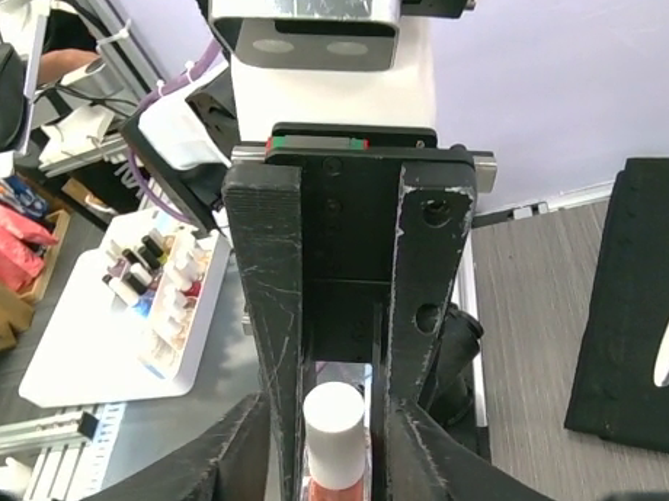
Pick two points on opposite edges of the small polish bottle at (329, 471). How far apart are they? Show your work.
True span ≈ 1.7 cm
Edge pixels: (307, 471), (368, 471)
Apparent span = 368 − 307 = 61 px
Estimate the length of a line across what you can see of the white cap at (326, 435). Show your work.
True span ≈ 1.5 cm
Edge pixels: (305, 437), (365, 434)
Apparent span = √((365 − 305)² + (437 − 434)²) = 60 px
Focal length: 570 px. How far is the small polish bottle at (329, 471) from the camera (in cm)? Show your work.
Depth = focal length × true span / apparent span = 570 × 1.7 / 61 = 15.9 cm
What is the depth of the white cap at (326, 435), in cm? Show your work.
Depth = focal length × true span / apparent span = 570 × 1.5 / 60 = 14.2 cm
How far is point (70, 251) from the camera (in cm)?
259.4
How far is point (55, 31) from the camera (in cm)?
58.6
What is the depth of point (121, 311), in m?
0.82
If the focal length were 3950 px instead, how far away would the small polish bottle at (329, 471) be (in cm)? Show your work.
Depth = focal length × true span / apparent span = 3950 × 1.7 / 61 = 110.1 cm
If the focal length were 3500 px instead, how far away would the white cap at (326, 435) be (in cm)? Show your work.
Depth = focal length × true span / apparent span = 3500 × 1.5 / 60 = 87.5 cm
